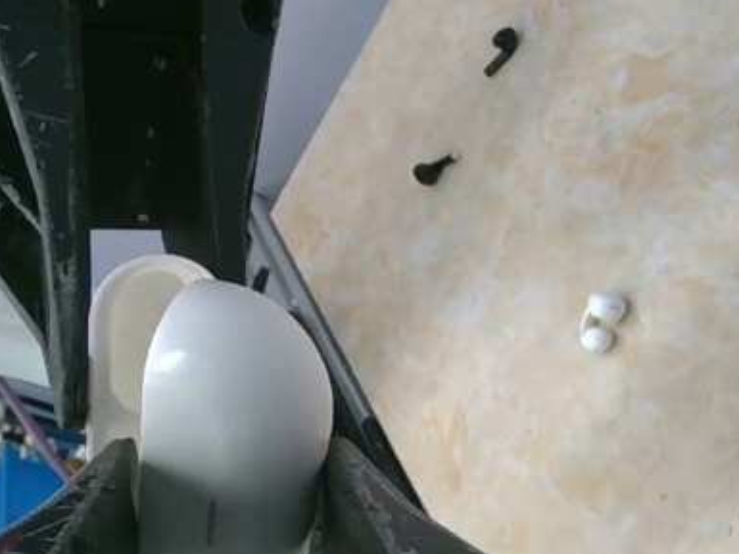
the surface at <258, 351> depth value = 5 inches
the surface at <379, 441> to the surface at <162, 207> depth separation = 12 inches
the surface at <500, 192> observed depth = 20 inches
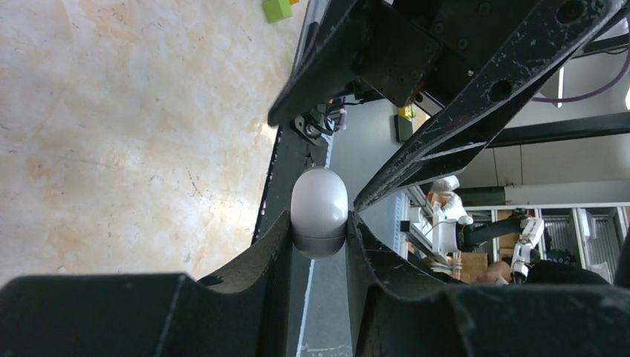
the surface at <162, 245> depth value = 11 inches
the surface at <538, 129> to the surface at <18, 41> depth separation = 143 inches
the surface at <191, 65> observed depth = 12 inches
